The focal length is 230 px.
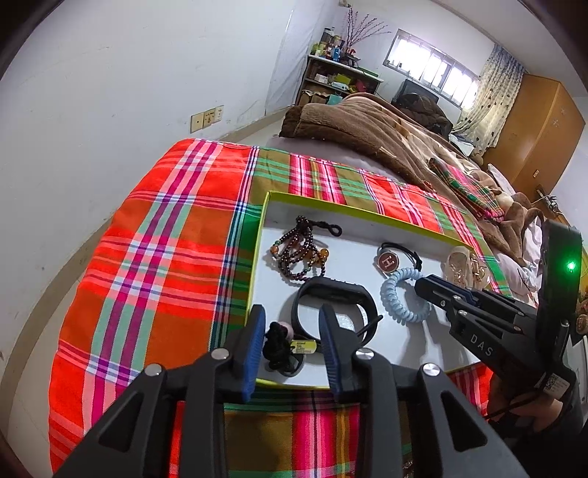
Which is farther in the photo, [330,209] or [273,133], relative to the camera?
[273,133]

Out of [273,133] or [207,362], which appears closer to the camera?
[207,362]

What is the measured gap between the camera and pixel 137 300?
0.426ft

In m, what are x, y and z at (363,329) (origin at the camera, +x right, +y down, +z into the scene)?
(0.050, 0.052, 0.143)

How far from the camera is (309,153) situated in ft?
1.30

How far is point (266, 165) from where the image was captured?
257 millimetres

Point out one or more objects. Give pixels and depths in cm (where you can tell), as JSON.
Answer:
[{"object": "wooden wardrobe", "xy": [533, 136]}, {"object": "round charm", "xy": [388, 261], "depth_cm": 20.2}, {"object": "yellow tag", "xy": [304, 347], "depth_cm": 12.5}, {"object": "black wristband", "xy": [334, 291], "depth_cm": 16.0}, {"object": "light blue spiral hair tie", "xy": [395, 298]}, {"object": "cluttered shelf", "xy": [330, 81], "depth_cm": 172.3}]

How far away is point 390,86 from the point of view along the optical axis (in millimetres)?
1761

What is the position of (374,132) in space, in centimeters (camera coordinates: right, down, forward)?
(19.2, -27.4, 43.9)

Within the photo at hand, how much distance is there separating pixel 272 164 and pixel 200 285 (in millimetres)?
176

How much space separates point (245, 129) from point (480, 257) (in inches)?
57.10

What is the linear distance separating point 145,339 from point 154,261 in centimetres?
6.2

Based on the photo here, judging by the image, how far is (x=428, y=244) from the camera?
23.2 cm

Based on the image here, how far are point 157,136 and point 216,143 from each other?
0.66 meters

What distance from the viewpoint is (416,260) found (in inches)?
8.77

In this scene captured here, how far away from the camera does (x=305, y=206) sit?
20.0 cm

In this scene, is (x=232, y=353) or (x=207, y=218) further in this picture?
(x=207, y=218)

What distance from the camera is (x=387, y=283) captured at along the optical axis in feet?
0.62
